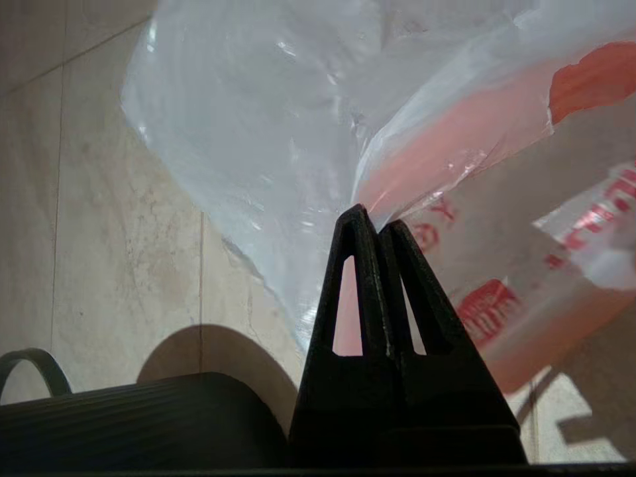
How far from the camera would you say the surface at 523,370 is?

Estimated at 0.250 m.

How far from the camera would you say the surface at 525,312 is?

Estimated at 0.232 m.

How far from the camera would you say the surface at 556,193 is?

Estimated at 0.229 m.

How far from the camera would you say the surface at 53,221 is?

Estimated at 0.629 m.

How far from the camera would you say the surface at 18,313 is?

Estimated at 0.670 m.

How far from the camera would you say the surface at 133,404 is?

Estimated at 0.314 m.

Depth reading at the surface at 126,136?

That's 0.540 m.

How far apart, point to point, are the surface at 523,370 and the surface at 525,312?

I get 0.043 m.

